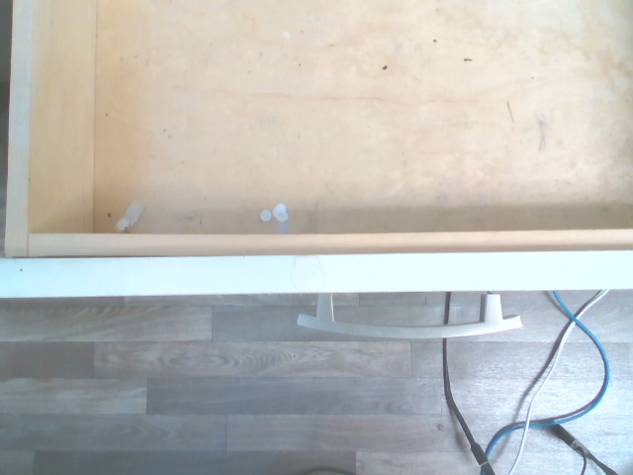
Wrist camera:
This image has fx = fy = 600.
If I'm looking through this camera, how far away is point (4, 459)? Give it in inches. About 43.7 in from the camera.
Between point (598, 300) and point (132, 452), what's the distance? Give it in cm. Just about 89.7 cm.
